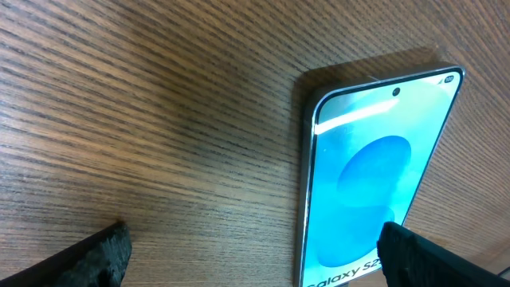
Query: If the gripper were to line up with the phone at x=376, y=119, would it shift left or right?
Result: right
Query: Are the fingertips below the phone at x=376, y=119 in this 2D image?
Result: yes
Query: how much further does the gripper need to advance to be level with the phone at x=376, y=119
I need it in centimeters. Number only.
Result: 2.6
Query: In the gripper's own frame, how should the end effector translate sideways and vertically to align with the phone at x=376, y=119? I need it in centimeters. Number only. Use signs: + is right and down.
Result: [4.9, -3.6]
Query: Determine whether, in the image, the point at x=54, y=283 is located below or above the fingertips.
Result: below
